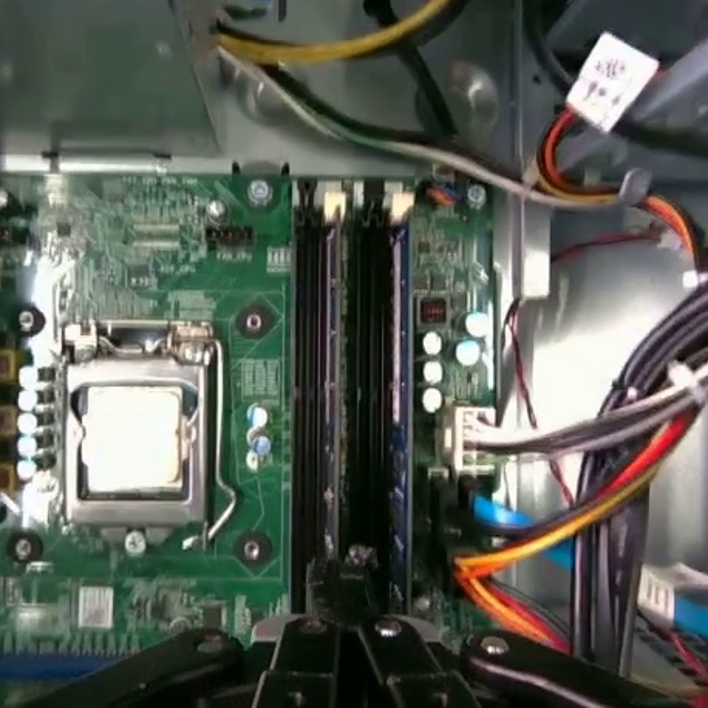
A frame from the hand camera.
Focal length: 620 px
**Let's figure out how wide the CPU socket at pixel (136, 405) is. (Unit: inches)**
Maybe 1.8 in.

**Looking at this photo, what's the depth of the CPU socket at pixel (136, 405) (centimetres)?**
Maybe 19.7 cm.

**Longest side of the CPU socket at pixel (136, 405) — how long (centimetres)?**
Roughly 6.6 cm.

